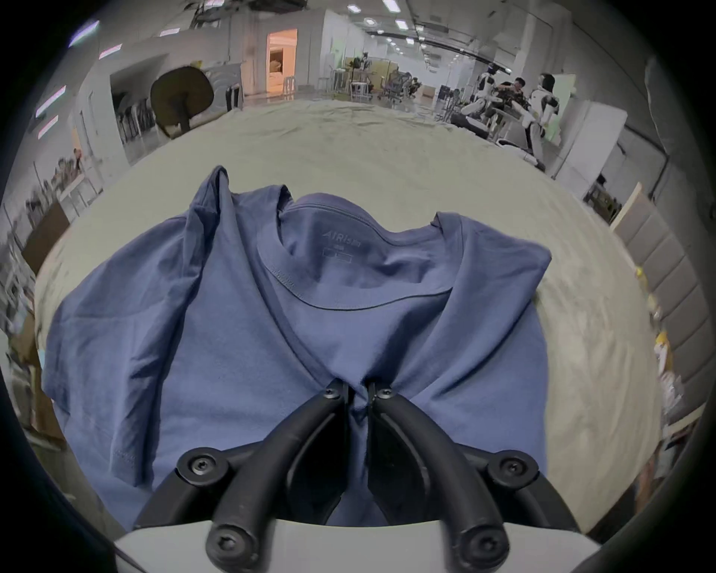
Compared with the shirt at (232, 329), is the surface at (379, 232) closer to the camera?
No.
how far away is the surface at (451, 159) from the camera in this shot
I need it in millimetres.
About 327 mm.
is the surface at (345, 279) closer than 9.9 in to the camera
Yes.
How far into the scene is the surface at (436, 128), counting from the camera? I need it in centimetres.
About 50.3 cm.
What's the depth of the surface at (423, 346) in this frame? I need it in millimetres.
About 113 mm.
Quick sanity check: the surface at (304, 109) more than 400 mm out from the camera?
Yes.
